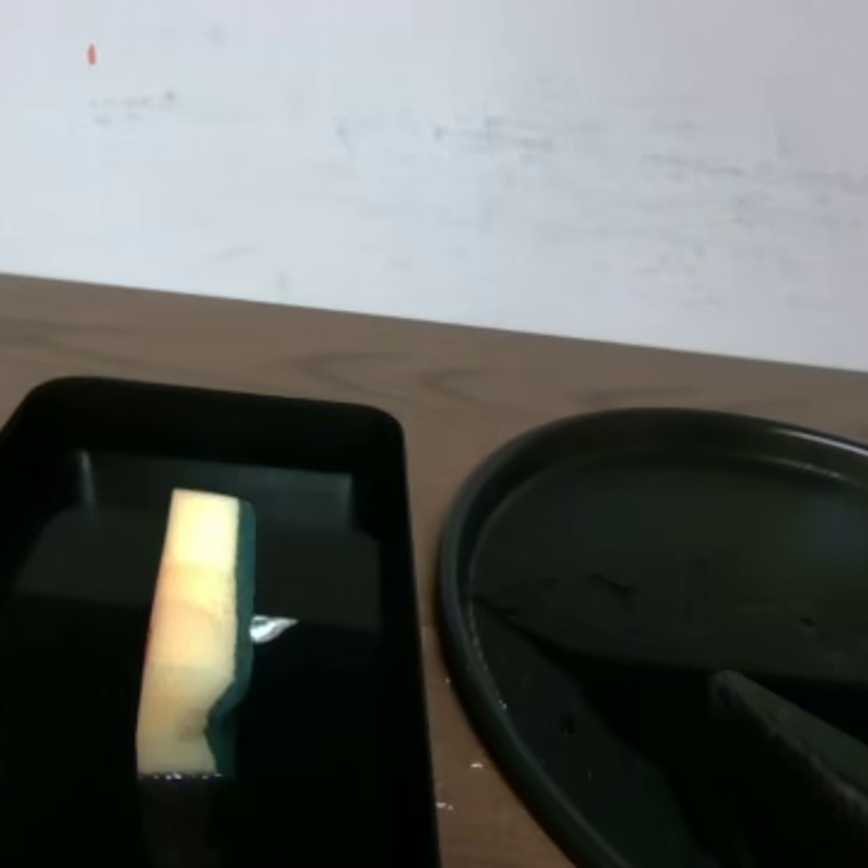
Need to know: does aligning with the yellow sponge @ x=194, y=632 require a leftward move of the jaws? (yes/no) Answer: yes
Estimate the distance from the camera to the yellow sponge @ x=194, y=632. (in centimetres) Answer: 25.3 cm
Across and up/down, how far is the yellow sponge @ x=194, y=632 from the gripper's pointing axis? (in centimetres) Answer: 4.6 cm to the left, then 9.7 cm down
